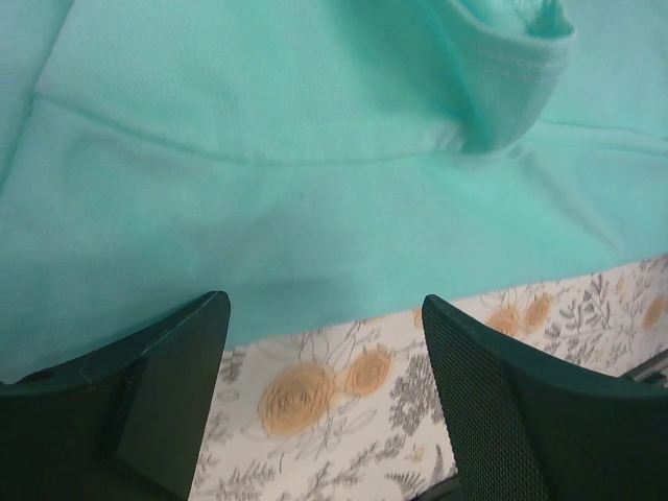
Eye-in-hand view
- Is the spot at (81, 143) nearer to the point the photo was taken from than the spot at (304, 462)?
Options: Yes | No
- Yes
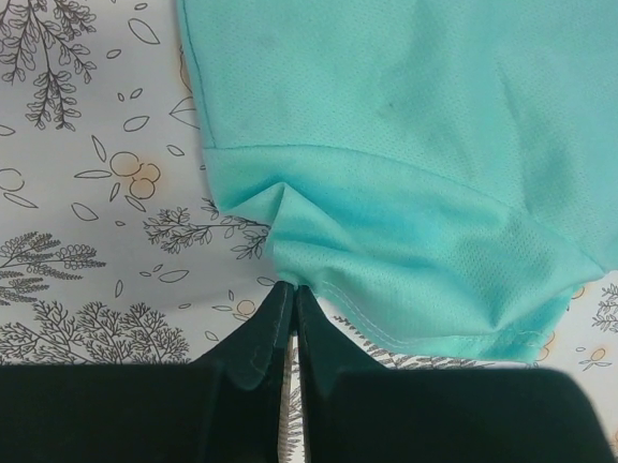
- Is the spot at (527, 68) nearer to the point the photo was taken from than the spot at (76, 88)?
Options: No | Yes
- No
